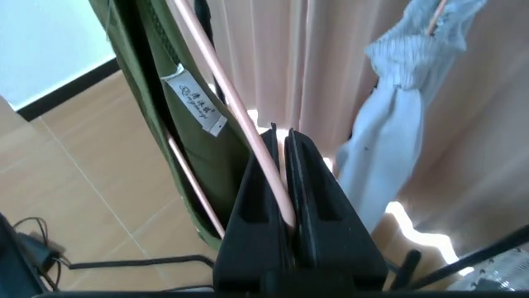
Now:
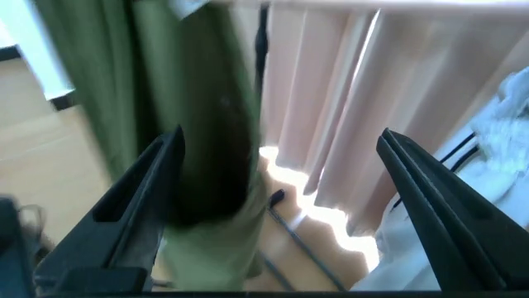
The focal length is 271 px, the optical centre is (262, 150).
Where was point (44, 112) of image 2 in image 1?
[16, 125]
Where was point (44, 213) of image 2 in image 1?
[44, 222]
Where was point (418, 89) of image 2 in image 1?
[369, 24]
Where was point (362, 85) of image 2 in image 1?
[316, 31]
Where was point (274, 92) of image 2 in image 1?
[236, 56]
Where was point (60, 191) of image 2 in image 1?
[54, 198]
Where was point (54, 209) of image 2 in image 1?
[53, 215]
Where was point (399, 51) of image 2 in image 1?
out of view
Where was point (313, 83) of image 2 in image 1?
[270, 38]
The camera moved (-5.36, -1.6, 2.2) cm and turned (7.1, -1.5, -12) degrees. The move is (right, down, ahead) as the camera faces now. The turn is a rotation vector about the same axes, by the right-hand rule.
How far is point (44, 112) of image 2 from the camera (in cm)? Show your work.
In image 1: (16, 125)
Lens distortion: small
Corrected for the turn = (16, 125) rotated by (-7.1, 1.5, 12) degrees = (39, 111)
Parallax in x = 39 - 44 = -5 px, too small to triangulate
Estimated depth ≈ 165.0 cm
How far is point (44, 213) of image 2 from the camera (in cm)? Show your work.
In image 1: (44, 222)
Lens distortion: small
Corrected for the turn = (44, 222) rotated by (-7.1, 1.5, 12) degrees = (35, 210)
Parallax in x = 35 - 44 = -9 px, too small to triangulate
Estimated depth ≈ 120.5 cm
